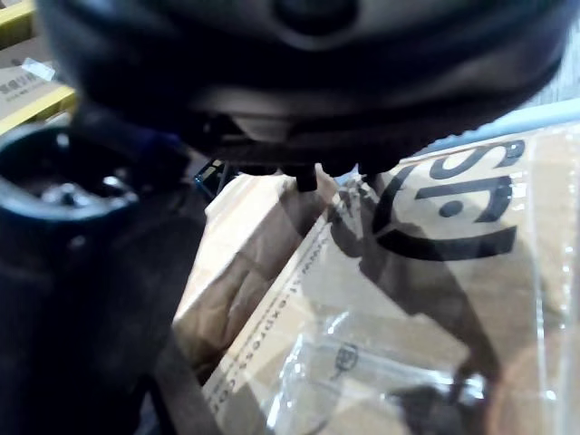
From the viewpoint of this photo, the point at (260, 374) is 11.1 cm away.
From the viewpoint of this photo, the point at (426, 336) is 10.1 cm away.
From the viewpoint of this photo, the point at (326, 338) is 11.3 cm away.
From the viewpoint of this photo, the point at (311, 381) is 10.2 cm away.
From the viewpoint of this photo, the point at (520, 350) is 8.6 cm away.
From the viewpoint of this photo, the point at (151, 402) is 6.0 cm away.
